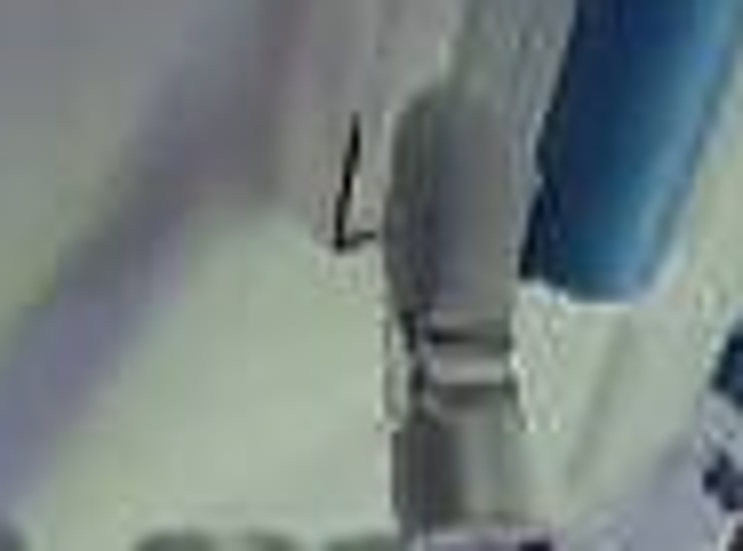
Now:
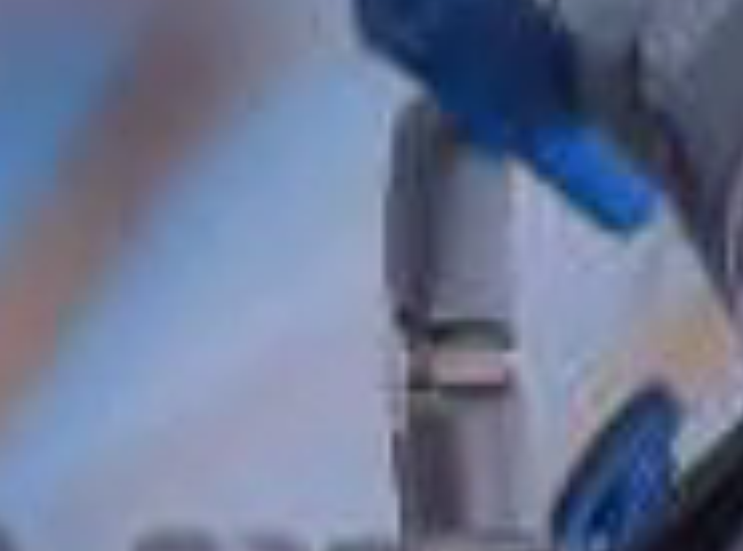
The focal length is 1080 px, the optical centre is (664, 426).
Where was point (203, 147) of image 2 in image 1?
[55, 326]
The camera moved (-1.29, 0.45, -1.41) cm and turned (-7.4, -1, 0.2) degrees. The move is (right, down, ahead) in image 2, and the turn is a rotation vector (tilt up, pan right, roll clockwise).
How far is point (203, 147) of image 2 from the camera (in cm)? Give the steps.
In image 1: (55, 326)
Lens distortion: too large to triangulate
Depth by eye ≈ 14.0 cm
